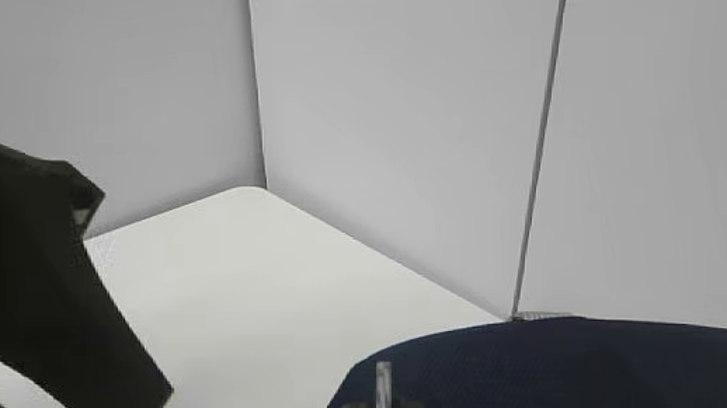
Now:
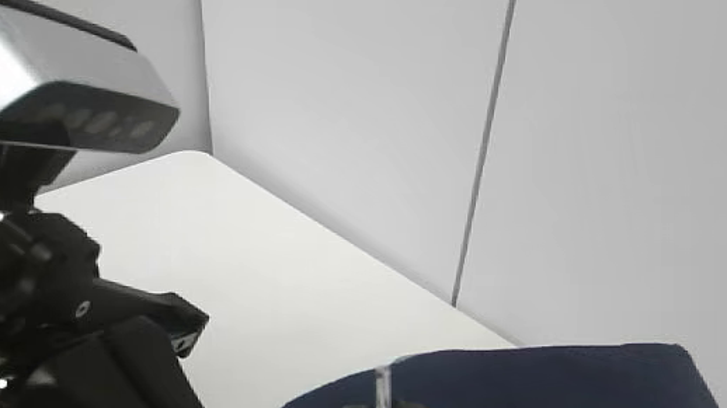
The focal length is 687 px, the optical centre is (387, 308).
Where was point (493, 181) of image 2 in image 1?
[548, 191]
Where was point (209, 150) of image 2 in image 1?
[263, 185]
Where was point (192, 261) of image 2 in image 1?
[249, 289]
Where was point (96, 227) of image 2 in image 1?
[156, 262]
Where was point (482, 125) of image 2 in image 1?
[534, 135]
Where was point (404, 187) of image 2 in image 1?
[457, 205]
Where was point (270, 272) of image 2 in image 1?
[325, 297]
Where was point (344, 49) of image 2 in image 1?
[391, 74]
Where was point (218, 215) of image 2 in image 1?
[272, 245]
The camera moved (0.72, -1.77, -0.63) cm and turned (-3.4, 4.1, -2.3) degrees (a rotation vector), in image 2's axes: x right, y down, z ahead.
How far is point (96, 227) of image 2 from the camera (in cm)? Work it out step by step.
In image 1: (156, 262)
Lens distortion: small
Corrected for the turn = (156, 262) rotated by (3.4, -4.1, 2.3) degrees = (101, 208)
Shift in y = 208 - 227 = -19 px
Pixels from centre = 208 - 308 = -100 px
Depth = (focal length × move down - pixels from centre × move ahead) / shift = (687 × (-1.77) - (-100) × (-0.63)) / (-19) = (-1215.99 - 63) / (-19) = -1278.99 / (-19) = 67.3 cm
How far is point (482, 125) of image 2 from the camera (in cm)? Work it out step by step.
In image 1: (534, 135)
Lens distortion: small
Corrected for the turn = (534, 135) rotated by (3.4, -4.1, 2.3) degrees = (493, 99)
Shift in y = 99 - 125 = -26 px
Pixels from centre = 99 - 308 = -209 px
Depth = (focal length × move down - pixels from centre × move ahead) / shift = (687 × (-1.77) - (-209) × (-0.63)) / (-26) = (-1215.99 - 131.67) / (-26) = -1347.66 / (-26) = 51.8 cm
